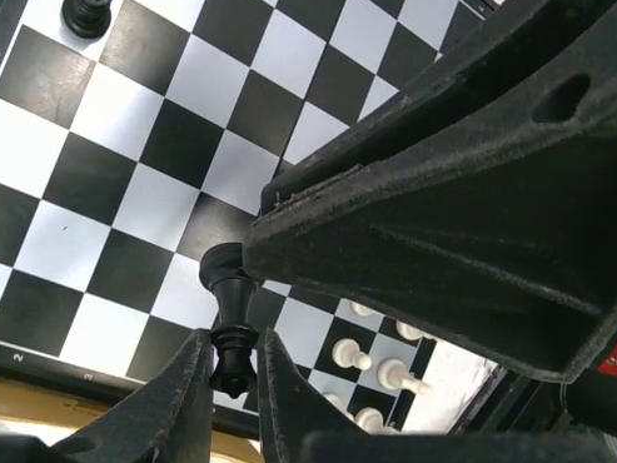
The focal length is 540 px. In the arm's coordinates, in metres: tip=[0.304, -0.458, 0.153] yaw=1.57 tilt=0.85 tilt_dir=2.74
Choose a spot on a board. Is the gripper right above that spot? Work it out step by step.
Board: at (112, 140)
Where the gripper would land: (144, 288)
Offset right in the image ~ -0.013 m
Offset up in the image ~ 0.067 m
Image right, in the arm's axes = (cos(yaw), sin(yaw)) = (cos(1.57), sin(1.57)) = (0.001, 1.000)
Image up, in the arm's axes = (-sin(yaw), cos(yaw)) = (-1.000, 0.001)
Move = offset right * image right + offset up * image up = -0.013 * (0.001, 1.000) + 0.067 * (-1.000, 0.001) = (-0.067, -0.013) m
Target = tip + move = (0.304, -0.458) + (-0.067, -0.013) = (0.237, -0.471) m
Distance to move = sqrt((-0.067)**2 + (-0.013)**2) = 0.068 m
Lined up (within 0.02 m)? 0.068 >= 0.02, so no
